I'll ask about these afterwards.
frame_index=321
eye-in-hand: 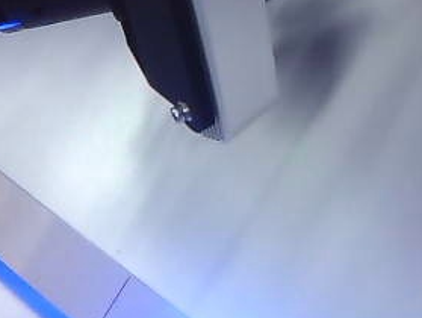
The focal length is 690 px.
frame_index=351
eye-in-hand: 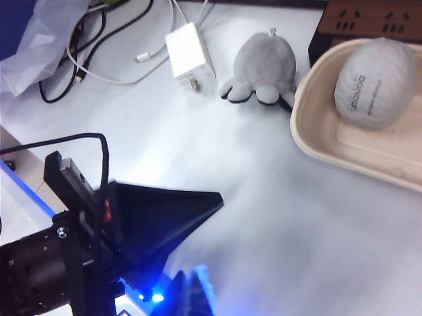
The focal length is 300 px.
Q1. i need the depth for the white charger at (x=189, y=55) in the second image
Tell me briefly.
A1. The camera is 13.9 inches from the white charger at (x=189, y=55) in the second image.

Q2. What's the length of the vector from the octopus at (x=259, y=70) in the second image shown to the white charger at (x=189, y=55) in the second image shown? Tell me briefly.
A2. About 4.5 inches, straight-line.

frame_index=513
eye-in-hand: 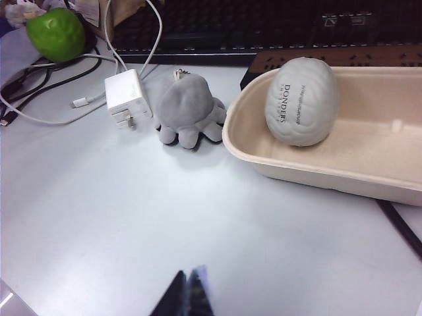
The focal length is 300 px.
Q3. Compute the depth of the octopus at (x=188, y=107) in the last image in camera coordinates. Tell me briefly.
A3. It's 11.0 inches away.

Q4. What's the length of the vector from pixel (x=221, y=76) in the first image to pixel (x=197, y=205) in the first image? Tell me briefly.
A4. They're about 5.7 inches apart.

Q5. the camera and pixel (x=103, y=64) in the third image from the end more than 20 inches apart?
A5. No.

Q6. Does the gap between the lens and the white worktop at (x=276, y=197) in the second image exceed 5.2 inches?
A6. Yes.

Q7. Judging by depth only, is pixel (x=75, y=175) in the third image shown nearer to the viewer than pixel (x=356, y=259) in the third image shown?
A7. No.

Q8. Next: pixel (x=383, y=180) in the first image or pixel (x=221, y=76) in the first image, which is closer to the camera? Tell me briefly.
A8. Pixel (x=221, y=76) in the first image is closest.

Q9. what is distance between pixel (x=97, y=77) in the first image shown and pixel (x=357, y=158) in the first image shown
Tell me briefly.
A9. My estimate is 6.1 inches.

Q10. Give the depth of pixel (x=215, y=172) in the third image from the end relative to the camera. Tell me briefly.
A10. 12.9 inches.

